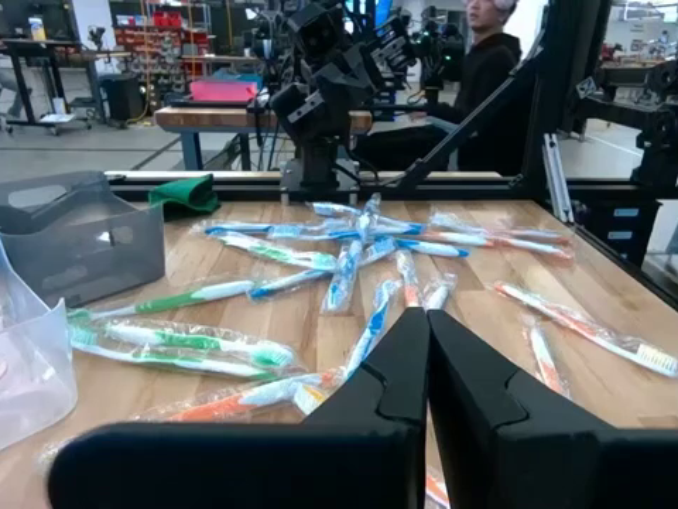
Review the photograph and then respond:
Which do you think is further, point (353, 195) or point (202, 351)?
point (353, 195)

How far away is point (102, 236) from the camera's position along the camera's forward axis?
45.6 centimetres

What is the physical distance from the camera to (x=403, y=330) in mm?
92

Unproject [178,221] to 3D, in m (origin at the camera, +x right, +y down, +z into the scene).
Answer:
(-0.224, -0.047, 0.668)

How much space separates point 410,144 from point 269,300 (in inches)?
60.60

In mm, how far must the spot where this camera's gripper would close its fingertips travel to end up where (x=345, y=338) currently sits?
296

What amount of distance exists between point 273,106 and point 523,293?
0.35 meters

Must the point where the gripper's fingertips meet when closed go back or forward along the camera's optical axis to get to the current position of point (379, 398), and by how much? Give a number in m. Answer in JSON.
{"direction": "back", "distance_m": 0.043}

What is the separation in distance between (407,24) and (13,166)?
172.14 inches

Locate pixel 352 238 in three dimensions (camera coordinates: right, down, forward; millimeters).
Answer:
(18, -21, 586)

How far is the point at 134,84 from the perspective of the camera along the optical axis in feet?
15.89

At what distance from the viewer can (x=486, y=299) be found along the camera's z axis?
1.513 feet

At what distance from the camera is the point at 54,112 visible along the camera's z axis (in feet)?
16.30

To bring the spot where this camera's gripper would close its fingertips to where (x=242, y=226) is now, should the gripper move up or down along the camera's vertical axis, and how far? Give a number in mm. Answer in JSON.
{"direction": "up", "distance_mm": 56}

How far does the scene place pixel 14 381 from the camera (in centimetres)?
29.4

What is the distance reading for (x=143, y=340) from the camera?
39.7cm

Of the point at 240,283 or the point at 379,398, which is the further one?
the point at 240,283

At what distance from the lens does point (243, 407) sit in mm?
324

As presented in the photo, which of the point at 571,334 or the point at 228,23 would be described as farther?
the point at 228,23

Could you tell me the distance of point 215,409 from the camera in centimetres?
32.3

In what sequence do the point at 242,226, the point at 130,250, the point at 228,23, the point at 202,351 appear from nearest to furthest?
the point at 202,351
the point at 130,250
the point at 242,226
the point at 228,23

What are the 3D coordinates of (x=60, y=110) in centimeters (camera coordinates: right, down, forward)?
(-284.8, -147.2, 497.0)

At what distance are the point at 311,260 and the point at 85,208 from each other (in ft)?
1.07

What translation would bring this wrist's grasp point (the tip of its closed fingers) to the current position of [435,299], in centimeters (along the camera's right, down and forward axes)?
(7.6, 2.5, 34.5)

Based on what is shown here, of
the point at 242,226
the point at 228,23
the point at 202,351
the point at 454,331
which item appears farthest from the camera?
the point at 228,23

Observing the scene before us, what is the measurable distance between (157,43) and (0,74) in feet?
4.71

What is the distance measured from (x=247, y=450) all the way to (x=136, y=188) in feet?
2.67
